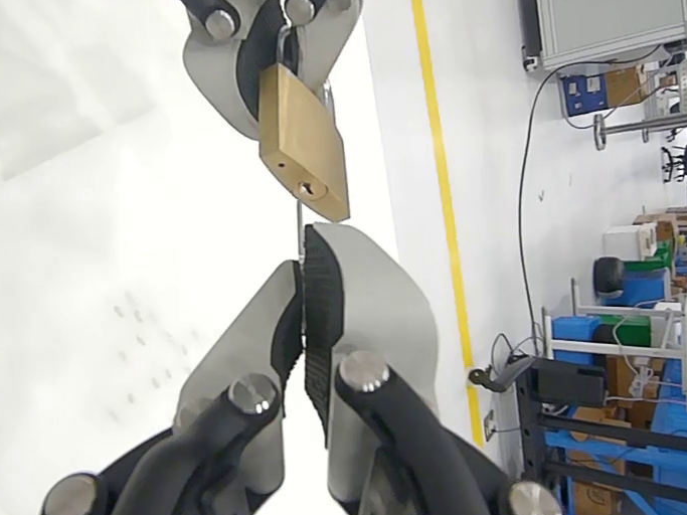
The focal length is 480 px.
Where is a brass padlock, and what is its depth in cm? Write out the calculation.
Pixel: (302, 136)
Edges: (295, 76), (307, 205)
Span in pixels = sqrt((307 - 295)^2 + (205 - 76)^2) = 130 px
Real span: about 4.0 cm
Distance from the camera = focal length * real span / span in pixels = 480 * 4.0 / 130 = 14.8 cm
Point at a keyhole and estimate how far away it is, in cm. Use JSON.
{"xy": [306, 189], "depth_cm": 15.2}
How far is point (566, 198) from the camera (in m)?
3.30
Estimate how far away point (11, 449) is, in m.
0.24
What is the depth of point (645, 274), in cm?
381.0
